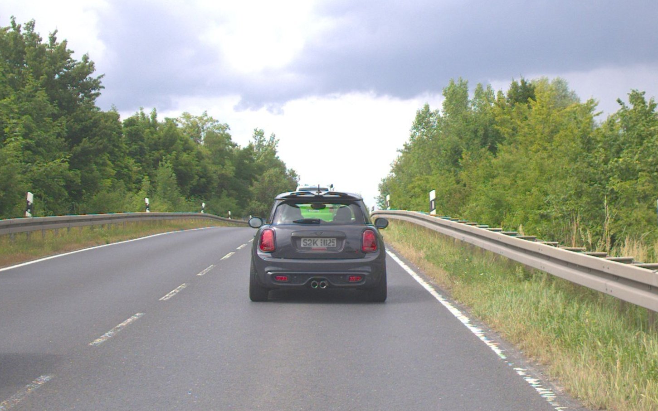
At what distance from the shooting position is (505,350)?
13.9 meters

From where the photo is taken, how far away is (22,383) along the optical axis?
11405 millimetres

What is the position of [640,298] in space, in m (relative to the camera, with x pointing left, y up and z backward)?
(-2.43, -0.72, -12.15)

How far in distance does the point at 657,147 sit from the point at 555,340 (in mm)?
15600

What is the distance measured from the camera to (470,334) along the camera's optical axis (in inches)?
608

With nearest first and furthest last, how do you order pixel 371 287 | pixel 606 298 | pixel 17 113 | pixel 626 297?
1. pixel 626 297
2. pixel 606 298
3. pixel 371 287
4. pixel 17 113

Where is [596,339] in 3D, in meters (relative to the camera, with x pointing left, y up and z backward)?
(-2.16, -1.08, -12.57)

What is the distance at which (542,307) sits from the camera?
1592 centimetres

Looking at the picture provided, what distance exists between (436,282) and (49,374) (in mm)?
12223

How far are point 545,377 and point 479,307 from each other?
6.76 meters

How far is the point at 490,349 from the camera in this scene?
14124mm

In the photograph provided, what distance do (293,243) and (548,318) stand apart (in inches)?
181

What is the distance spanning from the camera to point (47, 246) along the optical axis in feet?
111

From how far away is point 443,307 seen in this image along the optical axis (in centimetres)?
1871

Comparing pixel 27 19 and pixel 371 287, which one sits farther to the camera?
pixel 27 19

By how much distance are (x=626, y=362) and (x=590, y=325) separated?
297 centimetres

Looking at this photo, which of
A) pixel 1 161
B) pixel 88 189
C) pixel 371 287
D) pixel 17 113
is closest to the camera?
pixel 371 287

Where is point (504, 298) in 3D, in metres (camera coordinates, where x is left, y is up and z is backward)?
(-2.07, -1.09, -18.32)

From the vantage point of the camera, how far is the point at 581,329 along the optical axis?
13617 millimetres

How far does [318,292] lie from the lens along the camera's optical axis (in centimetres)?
1907

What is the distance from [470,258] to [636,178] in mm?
3899

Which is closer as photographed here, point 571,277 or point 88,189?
point 571,277
